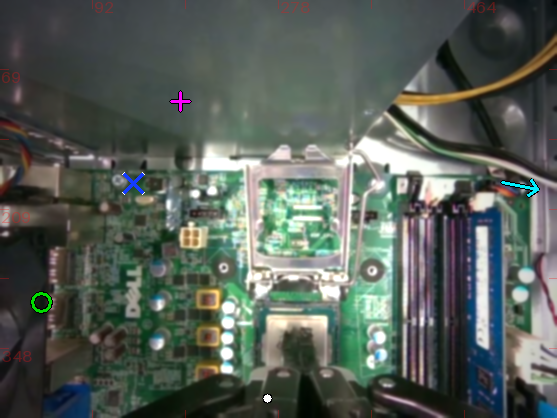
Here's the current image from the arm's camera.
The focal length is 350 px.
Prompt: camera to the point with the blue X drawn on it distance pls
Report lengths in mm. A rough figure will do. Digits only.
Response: 179

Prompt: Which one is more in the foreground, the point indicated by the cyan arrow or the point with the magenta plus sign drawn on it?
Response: point with the magenta plus sign drawn on it

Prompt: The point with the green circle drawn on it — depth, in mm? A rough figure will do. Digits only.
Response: 124

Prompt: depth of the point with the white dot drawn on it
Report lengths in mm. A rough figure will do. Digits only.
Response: 89

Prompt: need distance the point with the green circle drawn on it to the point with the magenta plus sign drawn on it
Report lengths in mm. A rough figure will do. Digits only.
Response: 90

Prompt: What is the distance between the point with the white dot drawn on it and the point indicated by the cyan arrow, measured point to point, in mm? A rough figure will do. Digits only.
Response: 179

